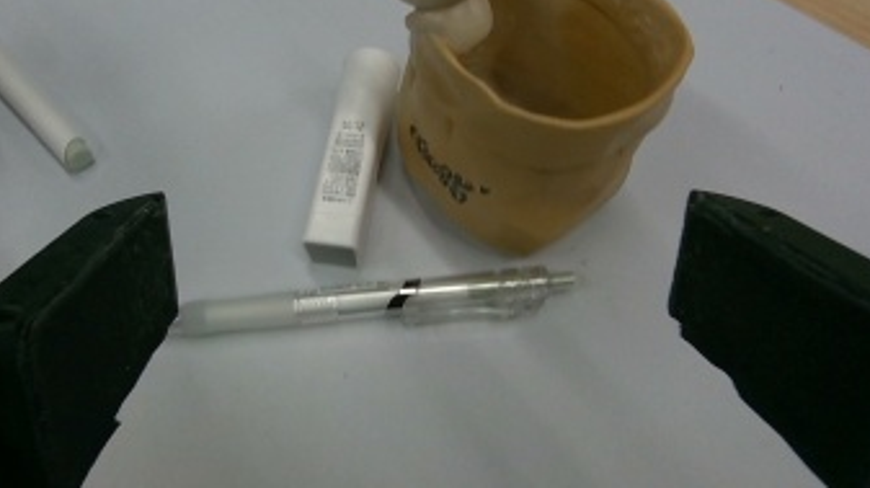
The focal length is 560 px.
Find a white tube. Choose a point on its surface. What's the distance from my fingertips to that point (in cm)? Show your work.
Where the fingertips would meet: at (417, 210), depth: about 11.2 cm
White tube: at (349, 156), depth: about 20.5 cm
Forward = object depth - fingertip depth = 20.5 - 11.2 = 9.3 cm
Right of the fingertips: about -1.7 cm
Down from the fingertips: about -1.4 cm
Straight-line distance = sqrt(forward^2 + right^2 + down^2) = sqrt(9.3^2 + (-1.7)^2 + (-1.4)^2) = 9.6 cm
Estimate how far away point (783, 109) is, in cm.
23.2
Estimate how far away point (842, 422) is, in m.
0.065
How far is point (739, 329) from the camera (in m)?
0.079
